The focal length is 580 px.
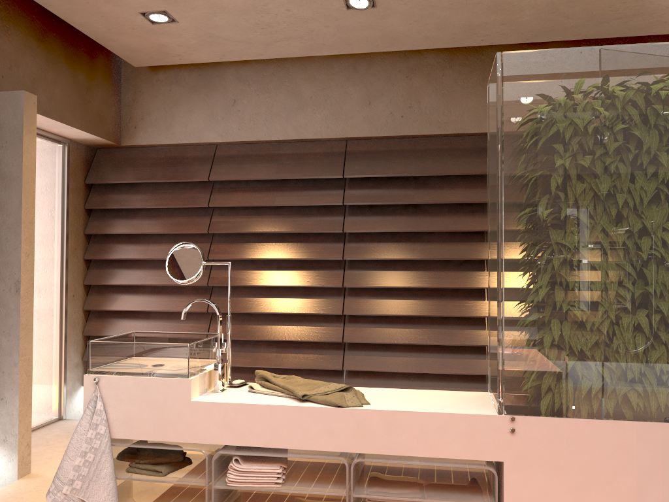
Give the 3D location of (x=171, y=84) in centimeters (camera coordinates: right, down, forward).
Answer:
(-122, -124, 432)

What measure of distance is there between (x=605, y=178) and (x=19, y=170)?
2752 millimetres

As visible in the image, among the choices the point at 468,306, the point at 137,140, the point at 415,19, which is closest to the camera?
the point at 415,19

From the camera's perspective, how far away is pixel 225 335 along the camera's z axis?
4.13m

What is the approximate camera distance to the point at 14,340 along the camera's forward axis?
117 inches

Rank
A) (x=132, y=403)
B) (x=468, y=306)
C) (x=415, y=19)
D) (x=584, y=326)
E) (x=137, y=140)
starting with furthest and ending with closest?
(x=137, y=140)
(x=468, y=306)
(x=415, y=19)
(x=132, y=403)
(x=584, y=326)

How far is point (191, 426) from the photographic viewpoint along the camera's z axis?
6.83 feet

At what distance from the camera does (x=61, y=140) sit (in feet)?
13.4

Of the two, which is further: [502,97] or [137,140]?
[137,140]

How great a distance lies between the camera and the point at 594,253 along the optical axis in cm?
186

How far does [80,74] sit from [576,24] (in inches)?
124

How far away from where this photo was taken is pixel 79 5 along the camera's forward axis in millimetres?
3139

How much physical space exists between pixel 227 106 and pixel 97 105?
90cm

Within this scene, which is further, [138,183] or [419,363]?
[138,183]

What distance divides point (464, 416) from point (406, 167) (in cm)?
232

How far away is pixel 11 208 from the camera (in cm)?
300

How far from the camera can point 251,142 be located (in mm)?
4250

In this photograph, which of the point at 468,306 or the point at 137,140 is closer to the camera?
the point at 468,306

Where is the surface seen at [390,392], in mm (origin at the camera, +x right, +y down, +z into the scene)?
(216, 546, 2236)

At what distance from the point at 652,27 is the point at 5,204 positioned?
3.75 metres

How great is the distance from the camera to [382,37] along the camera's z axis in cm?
357

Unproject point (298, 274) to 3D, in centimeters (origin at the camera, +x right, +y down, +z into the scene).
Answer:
(-26, 17, 408)

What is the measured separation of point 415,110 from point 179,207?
1857 mm
